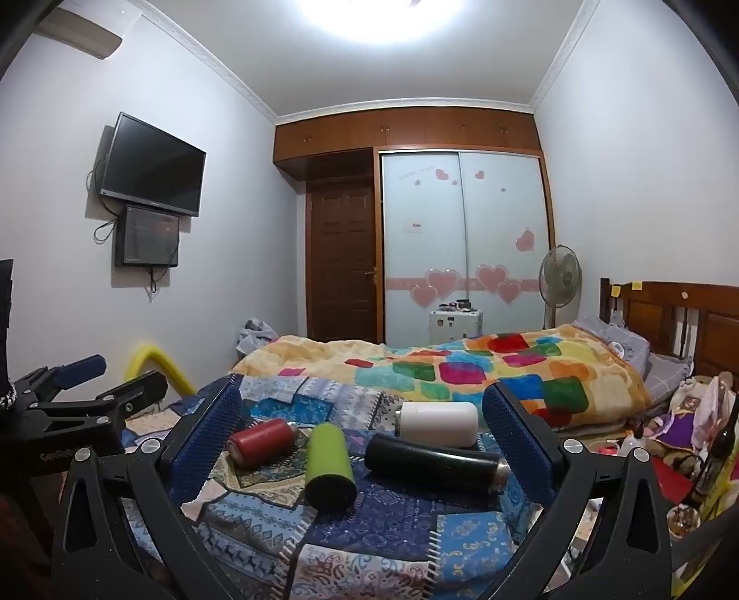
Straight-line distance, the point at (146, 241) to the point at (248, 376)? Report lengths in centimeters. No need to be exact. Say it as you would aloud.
eighty-nine centimetres
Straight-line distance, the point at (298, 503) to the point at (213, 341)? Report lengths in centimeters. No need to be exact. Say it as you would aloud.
one hundred seventy centimetres
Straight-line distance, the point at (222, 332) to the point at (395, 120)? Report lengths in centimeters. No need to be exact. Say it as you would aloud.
two hundred twenty-nine centimetres
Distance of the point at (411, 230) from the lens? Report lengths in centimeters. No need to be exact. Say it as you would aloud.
two hundred thirty centimetres
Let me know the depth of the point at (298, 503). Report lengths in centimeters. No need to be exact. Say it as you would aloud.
thirty centimetres
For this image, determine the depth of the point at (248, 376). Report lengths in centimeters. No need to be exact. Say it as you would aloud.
ninety-two centimetres
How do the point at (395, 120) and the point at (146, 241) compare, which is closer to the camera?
the point at (146, 241)
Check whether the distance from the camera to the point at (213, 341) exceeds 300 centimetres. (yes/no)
no
